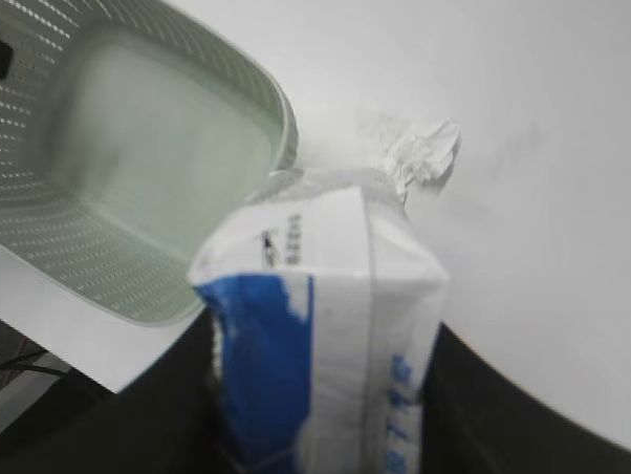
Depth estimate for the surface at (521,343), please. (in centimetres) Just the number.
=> 38
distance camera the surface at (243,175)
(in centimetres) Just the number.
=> 40
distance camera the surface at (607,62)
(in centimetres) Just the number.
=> 38
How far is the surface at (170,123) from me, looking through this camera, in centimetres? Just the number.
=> 41
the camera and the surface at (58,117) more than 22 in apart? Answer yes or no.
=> No
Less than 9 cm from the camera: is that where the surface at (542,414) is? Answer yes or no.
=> Yes
